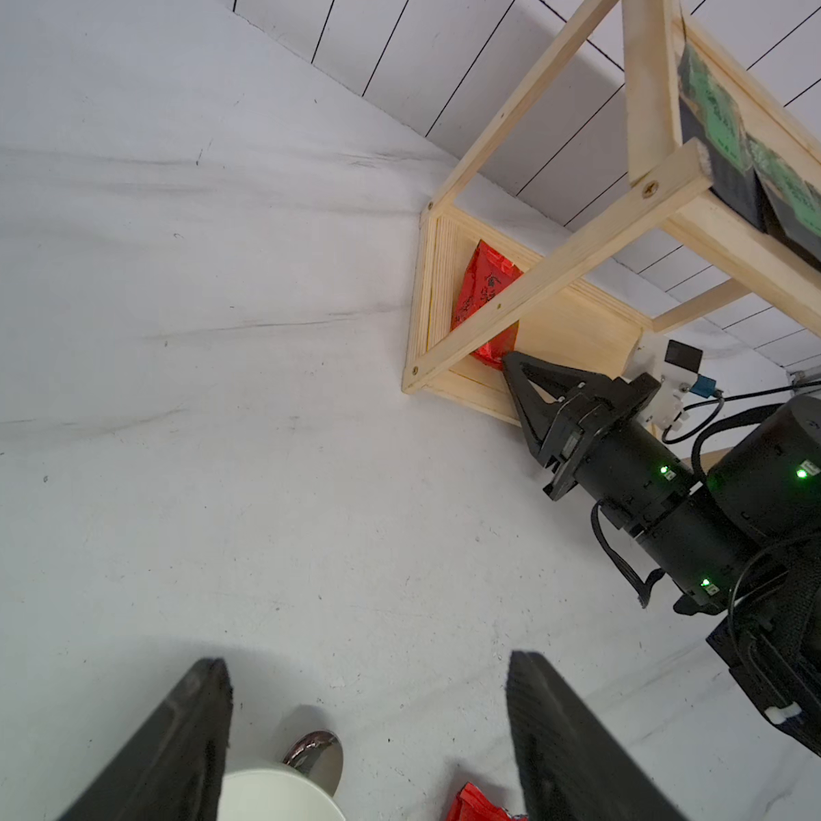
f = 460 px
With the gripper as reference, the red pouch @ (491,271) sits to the right.
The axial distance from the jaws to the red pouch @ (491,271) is 341 millimetres.
